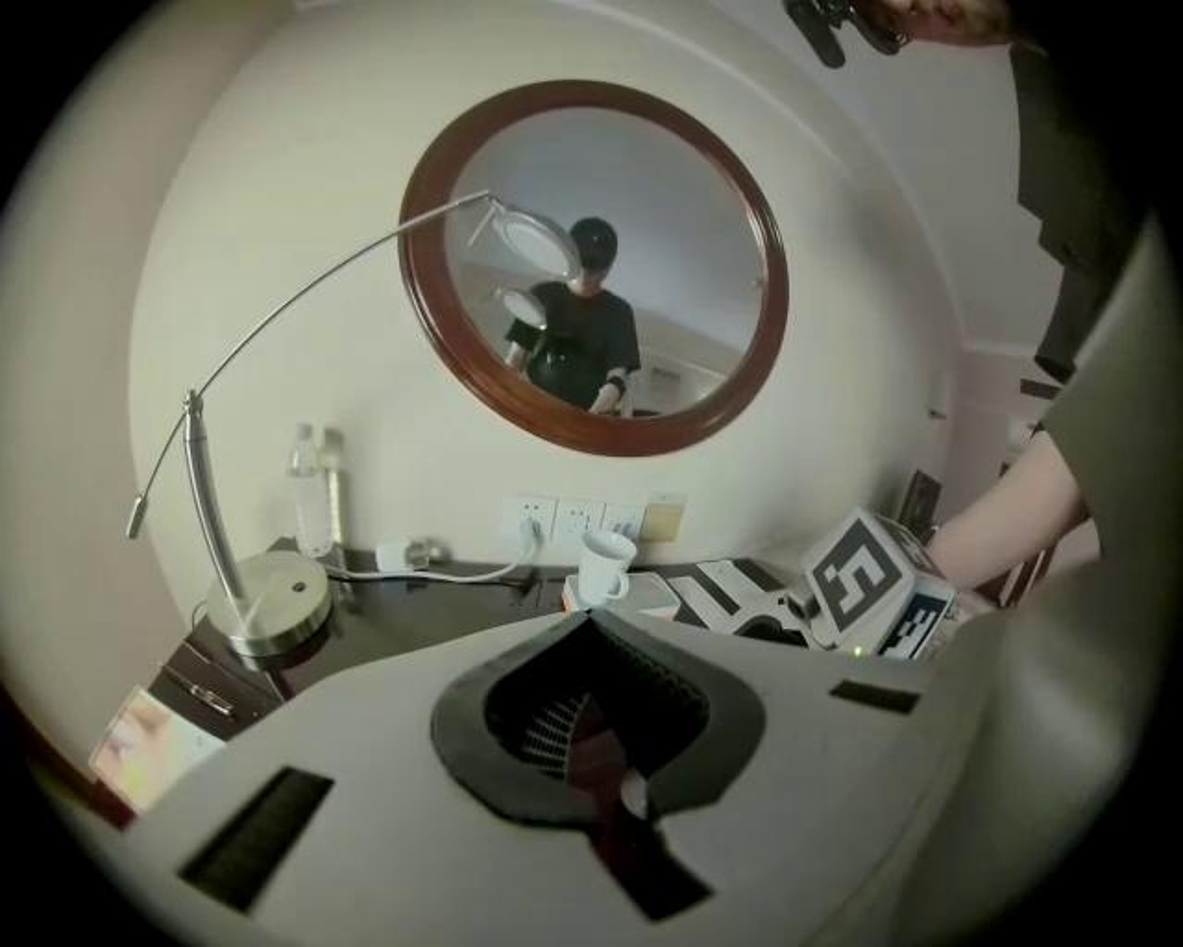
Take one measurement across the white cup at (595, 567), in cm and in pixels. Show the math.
Actual size ≈ 6.6 cm
Edges: (579, 566), (625, 571)
Apparent size = √((625 - 579)² + (571 - 566)²) = 46 px
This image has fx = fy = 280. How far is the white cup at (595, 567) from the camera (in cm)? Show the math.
Distance from the camera = focal length × actual size / apparent size = 280 × 6.6 / 46 = 40.2 cm
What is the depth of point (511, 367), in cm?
41.5
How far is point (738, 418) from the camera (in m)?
0.592
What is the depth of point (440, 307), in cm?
35.3
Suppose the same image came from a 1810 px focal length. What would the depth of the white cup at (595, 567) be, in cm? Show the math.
Distance from the camera = focal length × actual size / apparent size = 1810 × 6.6 / 46 = 259.7 cm
